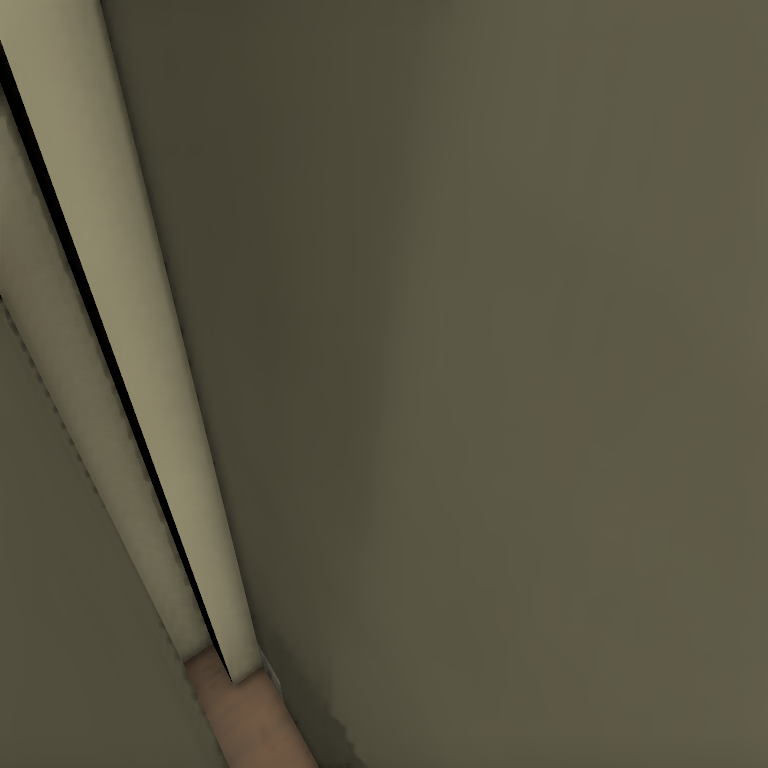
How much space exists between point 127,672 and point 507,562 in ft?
0.353

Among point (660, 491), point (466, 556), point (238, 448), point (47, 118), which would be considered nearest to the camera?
point (660, 491)

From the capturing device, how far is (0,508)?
0.073 m

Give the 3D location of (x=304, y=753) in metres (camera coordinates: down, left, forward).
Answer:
(0.536, 0.115, 0.718)

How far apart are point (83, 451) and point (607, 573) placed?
1.649ft

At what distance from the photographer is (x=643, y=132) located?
0.256ft

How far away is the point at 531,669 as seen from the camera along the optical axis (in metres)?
0.162

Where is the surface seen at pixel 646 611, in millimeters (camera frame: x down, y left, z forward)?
(52, -60, 114)

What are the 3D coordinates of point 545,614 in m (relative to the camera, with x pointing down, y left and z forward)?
(0.067, -0.047, 0.145)

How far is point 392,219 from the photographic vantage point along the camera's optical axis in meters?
0.135

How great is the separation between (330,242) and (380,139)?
0.044m

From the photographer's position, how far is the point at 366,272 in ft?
0.505

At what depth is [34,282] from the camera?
0.379m

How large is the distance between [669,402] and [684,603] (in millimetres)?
46

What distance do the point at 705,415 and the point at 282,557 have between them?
14.32 inches

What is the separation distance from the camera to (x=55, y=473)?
0.572ft

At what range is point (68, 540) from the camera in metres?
0.130

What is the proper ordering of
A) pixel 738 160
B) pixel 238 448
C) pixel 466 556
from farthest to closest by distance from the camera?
pixel 238 448
pixel 466 556
pixel 738 160

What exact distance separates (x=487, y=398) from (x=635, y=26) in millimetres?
81

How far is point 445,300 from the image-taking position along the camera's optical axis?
129mm

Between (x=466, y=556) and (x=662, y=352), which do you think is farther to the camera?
(x=466, y=556)

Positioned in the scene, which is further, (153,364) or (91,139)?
(153,364)

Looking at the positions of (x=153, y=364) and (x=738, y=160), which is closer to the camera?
(x=738, y=160)
